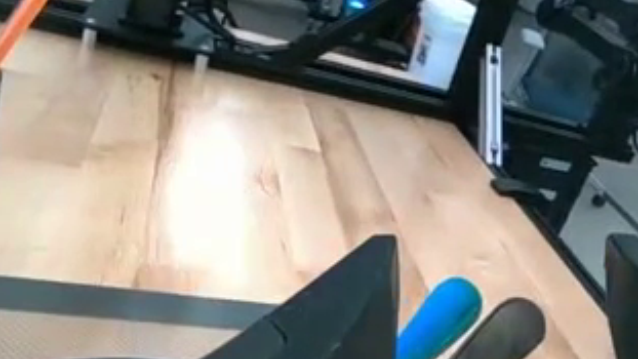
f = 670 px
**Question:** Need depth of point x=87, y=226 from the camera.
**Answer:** The depth is 435mm.

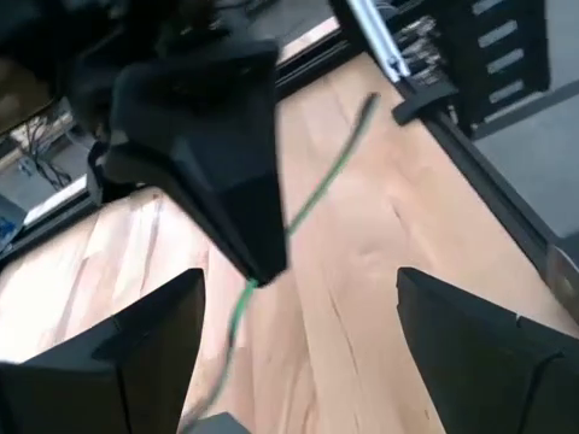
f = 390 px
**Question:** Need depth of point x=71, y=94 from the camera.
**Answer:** The depth is 134mm.

